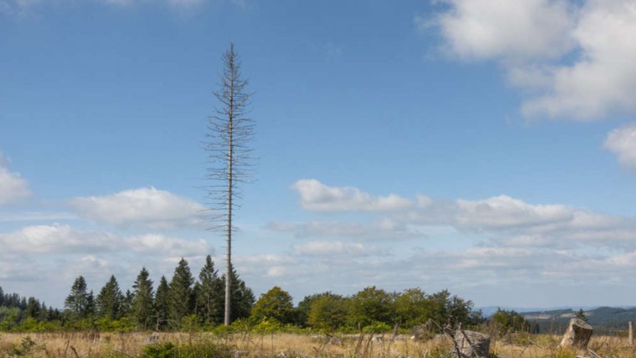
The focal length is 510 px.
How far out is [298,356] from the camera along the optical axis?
30.5 ft

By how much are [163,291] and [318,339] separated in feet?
134

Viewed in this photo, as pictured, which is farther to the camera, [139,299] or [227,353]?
[139,299]

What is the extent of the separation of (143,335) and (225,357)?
273 inches

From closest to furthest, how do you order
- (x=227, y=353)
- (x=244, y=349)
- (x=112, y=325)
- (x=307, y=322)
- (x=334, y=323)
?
(x=227, y=353)
(x=244, y=349)
(x=112, y=325)
(x=334, y=323)
(x=307, y=322)

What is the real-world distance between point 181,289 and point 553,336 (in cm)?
3938

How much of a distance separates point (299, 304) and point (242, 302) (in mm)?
6413

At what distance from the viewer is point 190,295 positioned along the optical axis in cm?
4743

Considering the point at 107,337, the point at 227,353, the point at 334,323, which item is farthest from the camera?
the point at 334,323

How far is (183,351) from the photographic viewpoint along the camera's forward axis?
29.8 feet

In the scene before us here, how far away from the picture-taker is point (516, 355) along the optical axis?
35.2ft

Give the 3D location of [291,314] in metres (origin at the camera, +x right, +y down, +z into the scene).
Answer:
(-1.95, 9.79, 36.40)

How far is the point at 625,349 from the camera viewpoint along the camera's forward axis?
12312mm

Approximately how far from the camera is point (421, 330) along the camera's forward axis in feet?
45.9

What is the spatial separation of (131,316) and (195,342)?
132 ft

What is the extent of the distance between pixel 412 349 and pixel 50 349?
816 cm

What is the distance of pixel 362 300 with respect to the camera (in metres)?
29.2

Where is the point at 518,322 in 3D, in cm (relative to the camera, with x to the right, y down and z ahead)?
(700, 500, 1761)

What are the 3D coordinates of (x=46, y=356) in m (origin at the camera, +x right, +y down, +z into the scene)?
(-5.42, 3.54, 10.03)

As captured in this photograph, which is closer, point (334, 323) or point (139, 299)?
point (334, 323)

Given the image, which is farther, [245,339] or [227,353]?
[245,339]

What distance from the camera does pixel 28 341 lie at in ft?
33.8

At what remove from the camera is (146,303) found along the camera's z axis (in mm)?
48120
